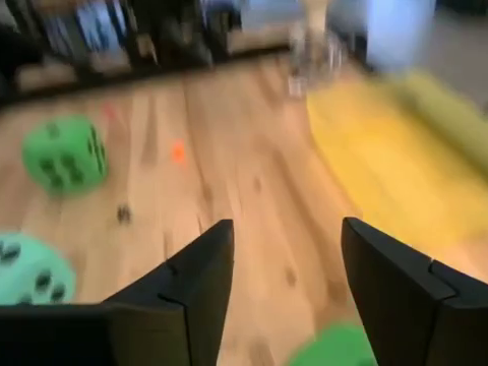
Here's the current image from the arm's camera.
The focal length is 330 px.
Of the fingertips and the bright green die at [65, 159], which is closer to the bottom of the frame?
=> The fingertips.
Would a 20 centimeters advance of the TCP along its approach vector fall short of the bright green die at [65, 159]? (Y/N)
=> Y.
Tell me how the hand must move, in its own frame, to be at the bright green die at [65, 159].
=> 266 millimeters to the left, 65 millimeters down, 308 millimeters forward.
